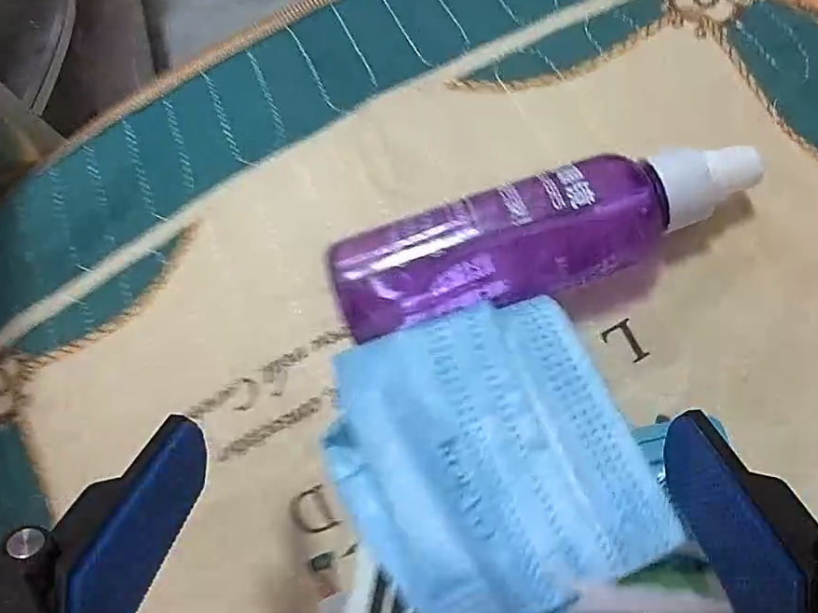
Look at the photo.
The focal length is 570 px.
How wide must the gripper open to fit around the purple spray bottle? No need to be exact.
29 mm
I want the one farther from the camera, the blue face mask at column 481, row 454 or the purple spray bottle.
The purple spray bottle
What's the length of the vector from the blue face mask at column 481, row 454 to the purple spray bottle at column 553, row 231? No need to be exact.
57 mm
